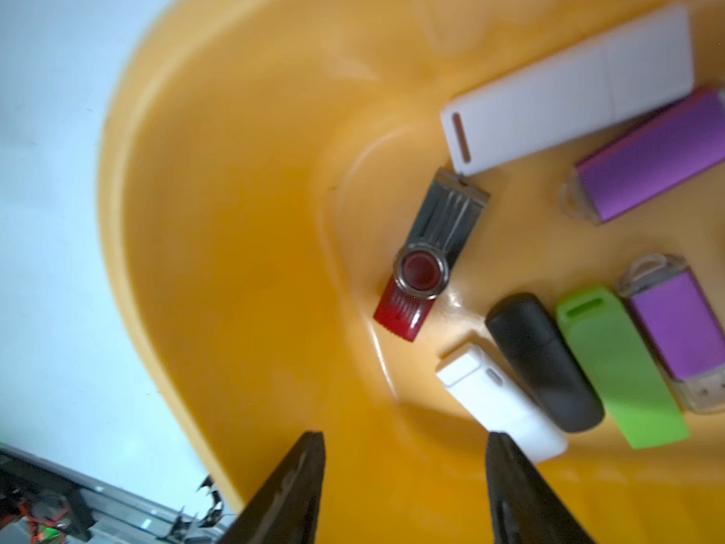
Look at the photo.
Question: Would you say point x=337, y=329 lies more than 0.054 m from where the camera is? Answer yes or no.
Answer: yes

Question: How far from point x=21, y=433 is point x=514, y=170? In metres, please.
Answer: 0.427 m

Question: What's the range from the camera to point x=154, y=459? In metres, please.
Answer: 0.251 m

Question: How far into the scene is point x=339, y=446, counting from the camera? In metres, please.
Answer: 0.117 m

